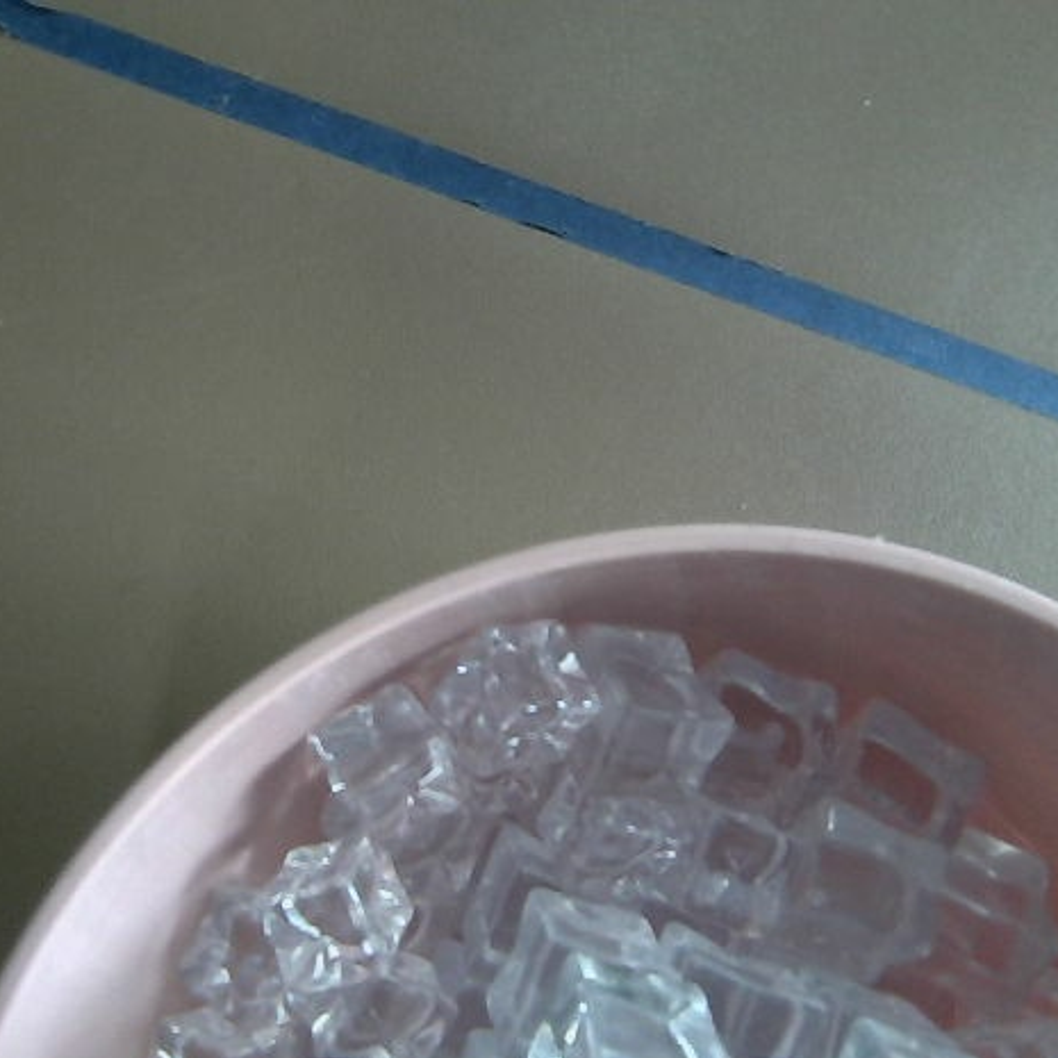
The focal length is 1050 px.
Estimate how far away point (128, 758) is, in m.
0.227
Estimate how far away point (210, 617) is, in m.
0.229
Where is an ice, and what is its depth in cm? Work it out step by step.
Location: (904, 774)
Endpoints: (846, 742), (970, 804)
Apparent span = sqrt((970 - 846)^2 + (804 - 742)^2) = 139 px
Actual span: about 2.4 cm
Depth = focal length * actual span / apparent span = 1050 * 2.4 / 139 = 18.1 cm
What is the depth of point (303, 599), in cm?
23.0
